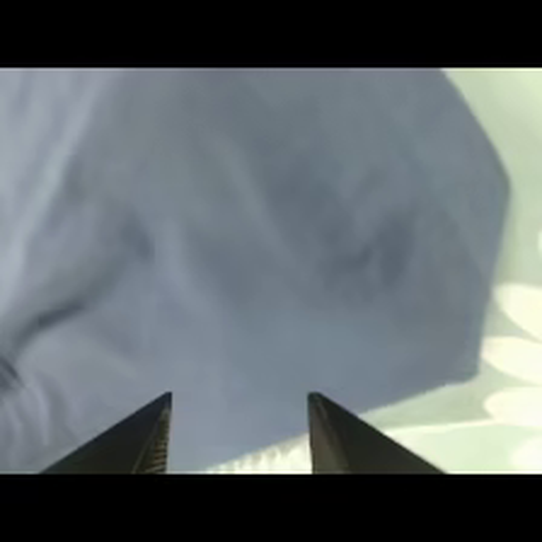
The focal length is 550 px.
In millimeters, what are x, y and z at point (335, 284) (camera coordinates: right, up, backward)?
(40, 7, -224)

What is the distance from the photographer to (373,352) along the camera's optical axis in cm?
22.3

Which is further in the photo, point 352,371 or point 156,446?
point 352,371

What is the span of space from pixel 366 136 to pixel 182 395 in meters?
0.176

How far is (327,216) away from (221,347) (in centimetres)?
9.4

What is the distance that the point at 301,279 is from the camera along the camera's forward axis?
23.4 centimetres

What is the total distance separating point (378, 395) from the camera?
9.00 inches

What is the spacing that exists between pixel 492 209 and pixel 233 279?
0.117 meters

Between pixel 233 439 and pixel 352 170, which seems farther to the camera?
pixel 233 439

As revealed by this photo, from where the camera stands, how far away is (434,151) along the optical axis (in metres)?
0.183

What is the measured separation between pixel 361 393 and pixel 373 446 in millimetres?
89

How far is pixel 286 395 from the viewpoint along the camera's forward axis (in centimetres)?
26.1

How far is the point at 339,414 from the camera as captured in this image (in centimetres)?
17.1

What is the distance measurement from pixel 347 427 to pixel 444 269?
7.1cm

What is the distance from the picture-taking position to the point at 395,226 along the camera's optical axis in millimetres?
200

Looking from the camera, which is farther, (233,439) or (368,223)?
(233,439)

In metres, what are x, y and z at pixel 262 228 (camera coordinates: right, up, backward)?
(0.012, 0.031, -0.237)

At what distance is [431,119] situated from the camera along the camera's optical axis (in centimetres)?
18.0

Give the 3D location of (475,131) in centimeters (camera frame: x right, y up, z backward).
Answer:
(7.5, 5.3, -17.3)

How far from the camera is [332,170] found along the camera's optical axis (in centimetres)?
20.8

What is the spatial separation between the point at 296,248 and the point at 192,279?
0.065 m
